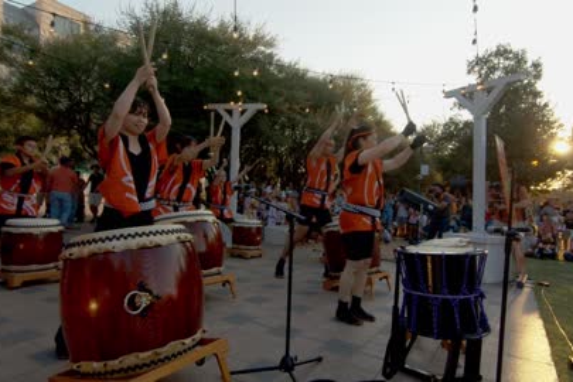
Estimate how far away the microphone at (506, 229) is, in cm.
283.3
